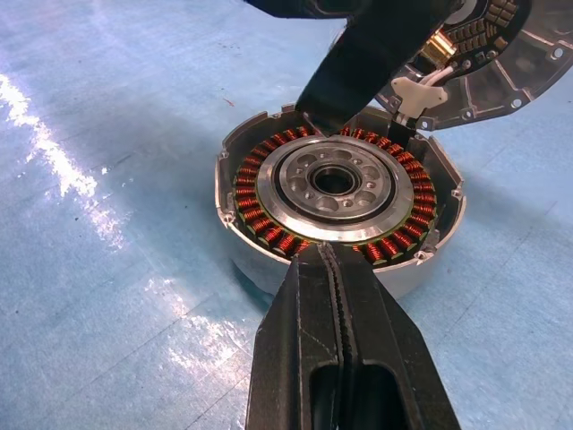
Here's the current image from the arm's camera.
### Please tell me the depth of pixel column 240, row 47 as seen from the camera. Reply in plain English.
From where the picture was taken, pixel column 240, row 47 is about 279 mm away.

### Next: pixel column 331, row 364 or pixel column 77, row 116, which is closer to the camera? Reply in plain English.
Weighing pixel column 331, row 364 against pixel column 77, row 116 for camera distance, the nearer is pixel column 331, row 364.

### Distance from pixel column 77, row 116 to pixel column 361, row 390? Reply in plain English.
Taking depth into account, pixel column 361, row 390 and pixel column 77, row 116 are 234 mm apart.

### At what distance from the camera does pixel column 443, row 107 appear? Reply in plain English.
The depth of pixel column 443, row 107 is 134 mm.

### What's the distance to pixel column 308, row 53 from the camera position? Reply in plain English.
From the lens, pixel column 308, row 53 is about 269 mm away.

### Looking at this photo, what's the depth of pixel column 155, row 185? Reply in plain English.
Pixel column 155, row 185 appears at a camera distance of 179 mm.

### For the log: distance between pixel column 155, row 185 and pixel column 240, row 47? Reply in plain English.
Taking depth into account, pixel column 155, row 185 and pixel column 240, row 47 are 157 mm apart.

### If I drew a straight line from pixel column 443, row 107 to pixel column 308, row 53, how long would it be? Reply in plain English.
The Euclidean distance from pixel column 443, row 107 to pixel column 308, row 53 measures 163 mm.

